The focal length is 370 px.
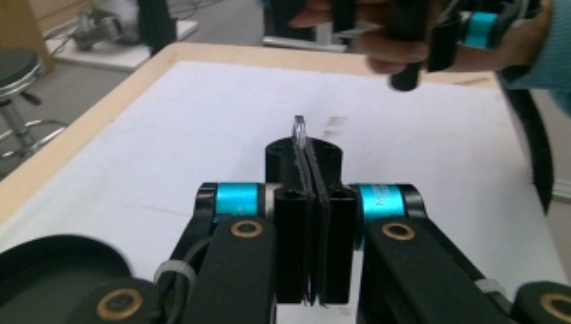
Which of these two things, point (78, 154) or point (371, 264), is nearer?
point (371, 264)

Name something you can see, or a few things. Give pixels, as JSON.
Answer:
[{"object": "carabiner", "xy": [301, 130]}]

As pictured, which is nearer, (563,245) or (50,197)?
(50,197)

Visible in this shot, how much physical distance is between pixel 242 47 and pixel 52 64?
6.124 ft

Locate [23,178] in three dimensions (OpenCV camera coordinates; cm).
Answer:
(-32.1, 2.0, 43.6)

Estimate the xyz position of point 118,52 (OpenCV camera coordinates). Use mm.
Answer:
(-1003, -657, 2154)

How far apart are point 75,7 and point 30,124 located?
6.034ft

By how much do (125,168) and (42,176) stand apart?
0.112 metres

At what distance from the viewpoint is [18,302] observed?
0.291 meters

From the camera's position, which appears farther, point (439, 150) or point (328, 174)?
point (439, 150)

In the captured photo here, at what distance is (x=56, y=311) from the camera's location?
28.7cm

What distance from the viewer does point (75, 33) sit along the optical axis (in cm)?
221.1

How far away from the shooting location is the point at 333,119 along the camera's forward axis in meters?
0.489

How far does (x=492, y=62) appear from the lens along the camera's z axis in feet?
0.982

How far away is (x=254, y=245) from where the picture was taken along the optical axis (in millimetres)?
66

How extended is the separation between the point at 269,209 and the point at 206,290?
0.033 m

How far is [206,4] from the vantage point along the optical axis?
294.0cm

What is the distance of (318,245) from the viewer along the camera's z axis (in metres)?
0.083
